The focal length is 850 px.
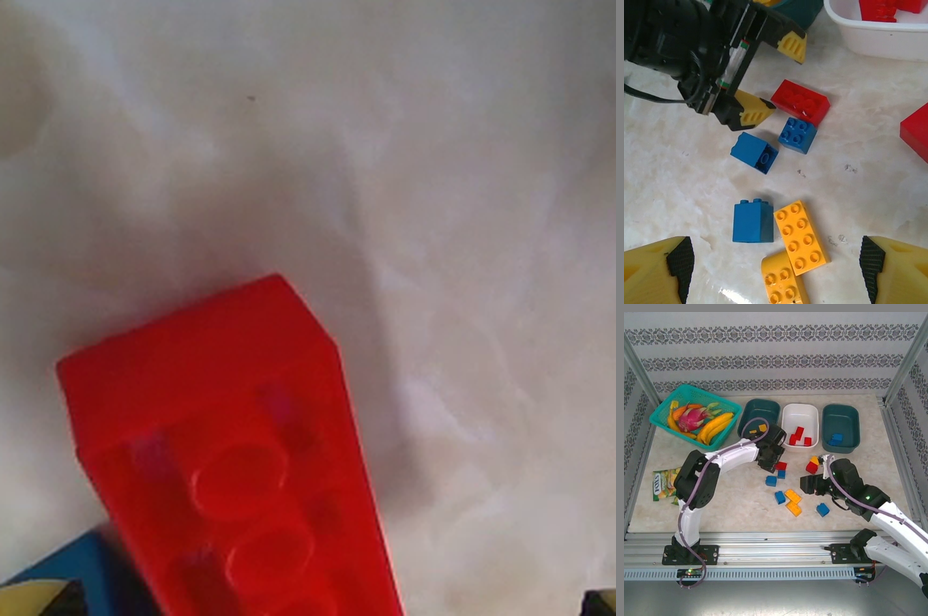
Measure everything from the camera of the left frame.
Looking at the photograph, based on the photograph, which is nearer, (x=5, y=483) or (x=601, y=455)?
(x=5, y=483)

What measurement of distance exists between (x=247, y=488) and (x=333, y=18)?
0.194ft

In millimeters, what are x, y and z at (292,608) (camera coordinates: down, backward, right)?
(43, -121, -2)

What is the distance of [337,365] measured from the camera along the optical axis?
3.94 inches

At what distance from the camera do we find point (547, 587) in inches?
7.30

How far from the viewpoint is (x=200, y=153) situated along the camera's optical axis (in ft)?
0.347

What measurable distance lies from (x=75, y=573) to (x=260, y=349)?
0.164 feet

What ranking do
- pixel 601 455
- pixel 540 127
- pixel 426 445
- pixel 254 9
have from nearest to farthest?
pixel 254 9 → pixel 540 127 → pixel 426 445 → pixel 601 455

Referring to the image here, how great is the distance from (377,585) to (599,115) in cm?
7.8

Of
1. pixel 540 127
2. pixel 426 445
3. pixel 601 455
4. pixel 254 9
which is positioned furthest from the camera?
pixel 601 455

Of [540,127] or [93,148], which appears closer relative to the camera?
[93,148]

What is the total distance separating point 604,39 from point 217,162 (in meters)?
0.059

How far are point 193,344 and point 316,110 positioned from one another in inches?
1.33

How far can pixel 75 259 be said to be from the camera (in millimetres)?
106

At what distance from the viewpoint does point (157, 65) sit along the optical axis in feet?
0.323

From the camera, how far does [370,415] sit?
0.456ft

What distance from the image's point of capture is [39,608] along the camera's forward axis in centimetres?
8.2

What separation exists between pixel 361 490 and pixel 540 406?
0.182 feet

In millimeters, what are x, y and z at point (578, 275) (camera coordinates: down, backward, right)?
(-5, -141, 46)

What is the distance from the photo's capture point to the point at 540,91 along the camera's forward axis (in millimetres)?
120

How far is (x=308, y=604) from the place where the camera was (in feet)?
0.400

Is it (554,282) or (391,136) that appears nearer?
(391,136)

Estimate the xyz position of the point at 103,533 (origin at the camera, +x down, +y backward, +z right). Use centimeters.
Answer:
(3.5, -13.0, -3.1)
